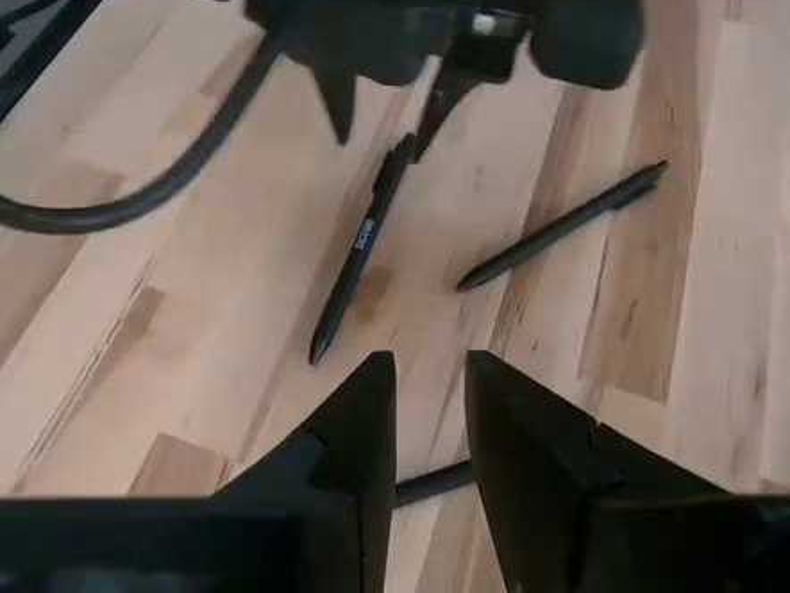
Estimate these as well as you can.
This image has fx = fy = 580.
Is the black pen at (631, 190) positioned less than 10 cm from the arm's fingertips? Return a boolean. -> false
